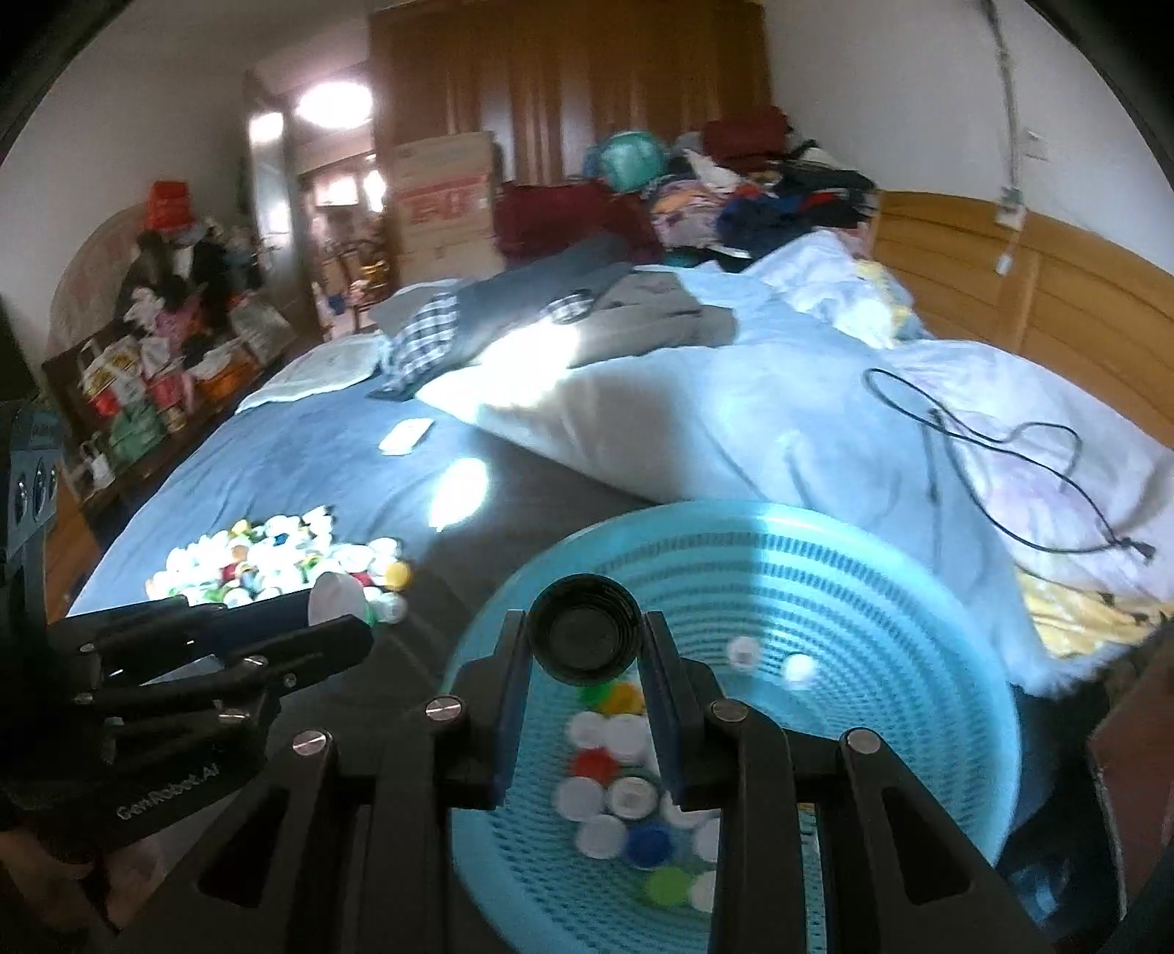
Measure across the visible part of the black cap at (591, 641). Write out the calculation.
Actual size ≈ 3.4 cm
Endpoints: (560, 579), (610, 679)
Apparent size = sqrt((610 - 560)^2 + (679 - 579)^2) = 112 px
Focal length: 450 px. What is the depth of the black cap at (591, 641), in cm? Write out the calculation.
Distance = focal length * actual size / apparent size = 450 * 3.4 / 112 = 13.7 cm
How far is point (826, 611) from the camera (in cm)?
33.0
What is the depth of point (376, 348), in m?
1.081
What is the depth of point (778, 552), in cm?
34.2
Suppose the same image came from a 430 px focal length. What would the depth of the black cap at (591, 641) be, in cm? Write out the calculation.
Distance = focal length * actual size / apparent size = 430 * 3.4 / 112 = 13.1 cm
